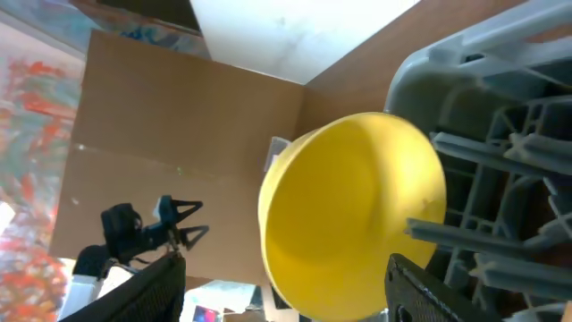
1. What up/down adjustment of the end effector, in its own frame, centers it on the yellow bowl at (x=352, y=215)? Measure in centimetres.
4.8 centimetres down
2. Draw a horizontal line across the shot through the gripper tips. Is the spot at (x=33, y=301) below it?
Yes
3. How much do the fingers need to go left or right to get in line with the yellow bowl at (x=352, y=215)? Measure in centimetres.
4.8 centimetres to the right
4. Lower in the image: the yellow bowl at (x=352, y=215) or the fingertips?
The fingertips
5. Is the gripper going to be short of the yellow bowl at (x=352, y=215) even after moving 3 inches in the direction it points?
Yes
